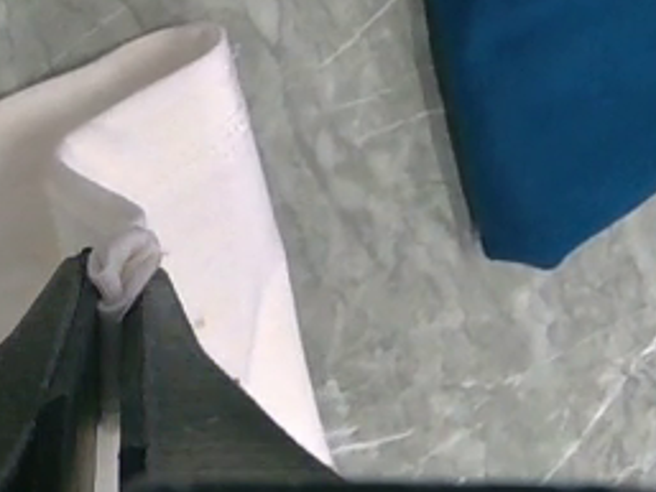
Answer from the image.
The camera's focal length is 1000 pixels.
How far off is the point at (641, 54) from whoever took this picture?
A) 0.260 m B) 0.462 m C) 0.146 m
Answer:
A
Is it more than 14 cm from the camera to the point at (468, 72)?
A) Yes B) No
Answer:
A
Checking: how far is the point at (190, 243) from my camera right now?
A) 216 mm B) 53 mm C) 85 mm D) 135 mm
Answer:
A
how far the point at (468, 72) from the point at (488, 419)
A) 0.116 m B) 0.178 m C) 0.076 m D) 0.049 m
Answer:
A
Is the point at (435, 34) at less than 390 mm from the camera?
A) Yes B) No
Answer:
A
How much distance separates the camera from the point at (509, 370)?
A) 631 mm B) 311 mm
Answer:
B
